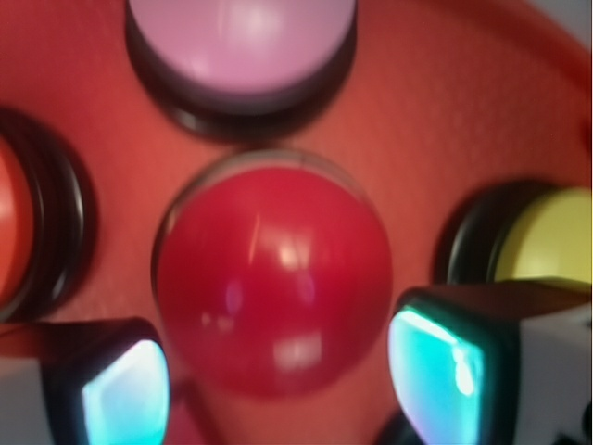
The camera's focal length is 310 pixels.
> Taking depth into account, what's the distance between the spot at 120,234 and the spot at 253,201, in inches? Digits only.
2.5
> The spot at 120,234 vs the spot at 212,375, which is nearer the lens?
spot at 212,375
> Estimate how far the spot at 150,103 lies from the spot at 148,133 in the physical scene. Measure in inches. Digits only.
0.5
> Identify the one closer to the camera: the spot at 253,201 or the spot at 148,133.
spot at 253,201
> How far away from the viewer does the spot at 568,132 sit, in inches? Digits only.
5.4
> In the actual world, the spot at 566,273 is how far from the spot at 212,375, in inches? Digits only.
4.8
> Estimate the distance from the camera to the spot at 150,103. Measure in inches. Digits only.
4.6
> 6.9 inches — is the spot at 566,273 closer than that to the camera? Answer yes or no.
yes
